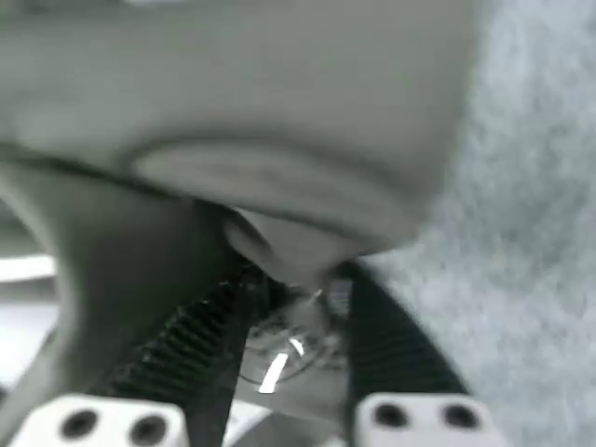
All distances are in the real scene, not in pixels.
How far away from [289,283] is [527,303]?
0.234 feet

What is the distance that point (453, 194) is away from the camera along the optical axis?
0.11m

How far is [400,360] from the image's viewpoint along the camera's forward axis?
0.09 metres

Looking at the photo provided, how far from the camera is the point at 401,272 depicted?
0.12 meters

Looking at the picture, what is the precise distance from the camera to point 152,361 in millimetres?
89

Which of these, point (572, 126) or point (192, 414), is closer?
point (192, 414)

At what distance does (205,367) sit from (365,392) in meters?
0.03

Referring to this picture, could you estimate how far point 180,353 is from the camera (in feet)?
0.31

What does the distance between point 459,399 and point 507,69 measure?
0.07 m

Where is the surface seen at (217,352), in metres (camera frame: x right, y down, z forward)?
(-0.017, 0.031, 0.097)

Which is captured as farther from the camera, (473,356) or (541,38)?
(473,356)

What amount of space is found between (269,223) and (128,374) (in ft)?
0.17

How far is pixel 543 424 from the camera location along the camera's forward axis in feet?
0.49

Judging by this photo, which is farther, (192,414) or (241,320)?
(241,320)

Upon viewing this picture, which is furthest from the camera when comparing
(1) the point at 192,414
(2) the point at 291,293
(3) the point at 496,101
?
(2) the point at 291,293

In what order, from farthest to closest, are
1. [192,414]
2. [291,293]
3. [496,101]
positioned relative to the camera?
[291,293], [496,101], [192,414]

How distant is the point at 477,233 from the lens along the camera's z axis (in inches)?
4.61

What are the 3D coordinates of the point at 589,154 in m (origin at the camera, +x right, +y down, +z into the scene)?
(0.073, -0.016, 0.104)

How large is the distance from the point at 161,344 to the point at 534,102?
4.03 inches

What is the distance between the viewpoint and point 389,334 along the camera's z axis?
0.326 feet

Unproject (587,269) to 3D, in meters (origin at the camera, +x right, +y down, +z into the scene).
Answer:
(0.083, 0.014, 0.120)

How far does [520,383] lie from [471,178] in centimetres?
7.9

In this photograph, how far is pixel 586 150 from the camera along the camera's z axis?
104 millimetres
